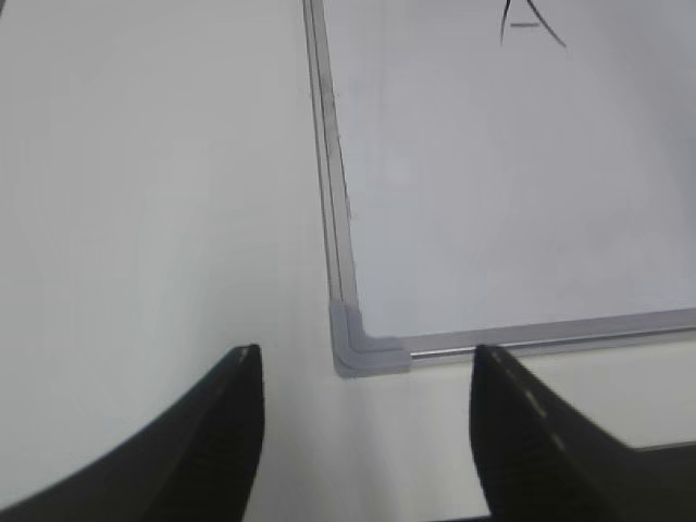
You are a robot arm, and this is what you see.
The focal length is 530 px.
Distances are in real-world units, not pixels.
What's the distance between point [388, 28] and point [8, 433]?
0.427m.

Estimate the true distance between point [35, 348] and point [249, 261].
0.147m.

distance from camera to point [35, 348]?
0.350m.

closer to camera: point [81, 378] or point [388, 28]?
Point [81, 378].

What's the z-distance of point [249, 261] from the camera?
0.378m.

